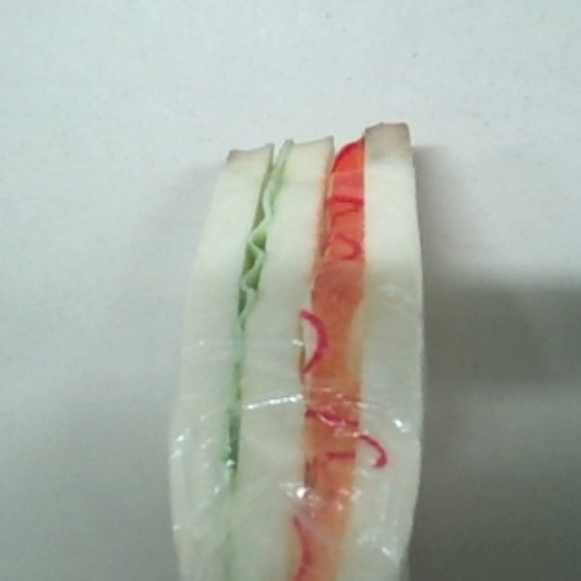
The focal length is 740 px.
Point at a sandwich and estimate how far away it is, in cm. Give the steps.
Location: (301, 438)
Endpoints: (169, 449), (421, 449)
Size in pixels = 421 - 169 = 252 px
Actual size ≈ 5.1 cm
Depth = focal length · actual size / size in pixels = 740 · 5.1 / 252 = 15.0 cm
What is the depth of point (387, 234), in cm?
16.9
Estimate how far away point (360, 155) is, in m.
0.185
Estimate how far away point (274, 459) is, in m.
0.144
